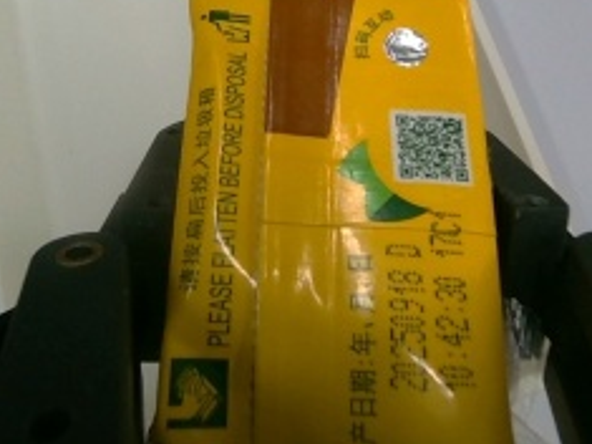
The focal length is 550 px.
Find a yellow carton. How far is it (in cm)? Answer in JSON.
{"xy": [336, 339], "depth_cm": 6.7}
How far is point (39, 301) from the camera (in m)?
0.061
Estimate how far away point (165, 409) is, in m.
0.066
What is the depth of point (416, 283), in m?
0.070
